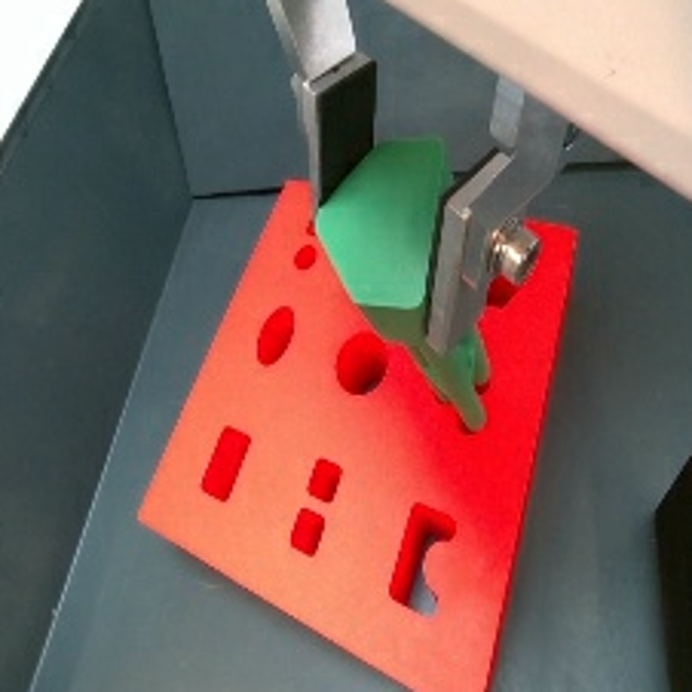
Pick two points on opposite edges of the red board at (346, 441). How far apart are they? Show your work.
Real size ≈ 22.8 cm
Edges: (186, 410), (528, 477)
Apparent size = sqrt((528 - 186)^2 + (477 - 410)^2) = 349 px
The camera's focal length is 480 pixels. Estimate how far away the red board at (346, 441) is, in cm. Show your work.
Distance = focal length * real size / apparent size = 480 * 22.8 / 349 = 31.4 cm
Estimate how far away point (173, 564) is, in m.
0.351
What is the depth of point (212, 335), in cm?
42.6
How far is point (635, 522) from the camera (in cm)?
28.2
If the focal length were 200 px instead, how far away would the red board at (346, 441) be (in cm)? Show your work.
Distance = focal length * real size / apparent size = 200 * 22.8 / 349 = 13.1 cm
